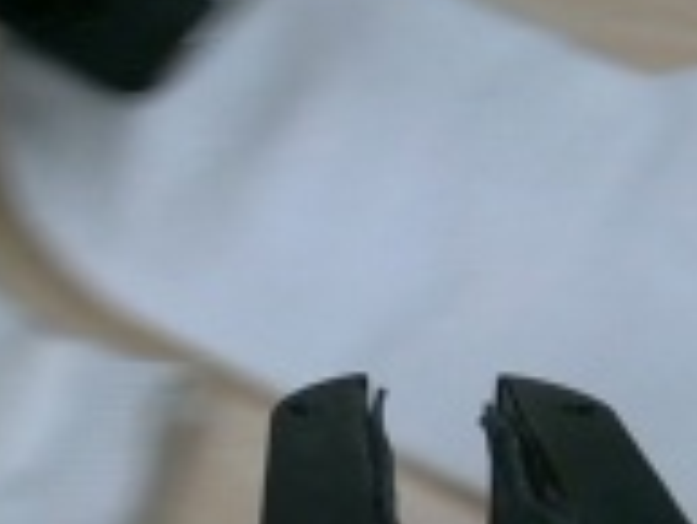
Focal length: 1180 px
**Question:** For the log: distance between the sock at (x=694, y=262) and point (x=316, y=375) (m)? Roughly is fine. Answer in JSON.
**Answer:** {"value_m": 0.06}

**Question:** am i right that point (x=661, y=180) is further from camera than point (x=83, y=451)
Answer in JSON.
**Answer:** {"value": true}

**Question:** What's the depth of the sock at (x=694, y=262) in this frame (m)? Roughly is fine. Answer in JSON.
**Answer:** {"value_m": 0.17}

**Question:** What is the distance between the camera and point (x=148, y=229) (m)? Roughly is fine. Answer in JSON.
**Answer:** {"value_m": 0.19}

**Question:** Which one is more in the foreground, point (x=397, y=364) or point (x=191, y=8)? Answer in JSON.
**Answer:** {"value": "point (x=397, y=364)"}

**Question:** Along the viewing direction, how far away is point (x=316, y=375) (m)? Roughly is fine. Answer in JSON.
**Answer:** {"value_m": 0.17}

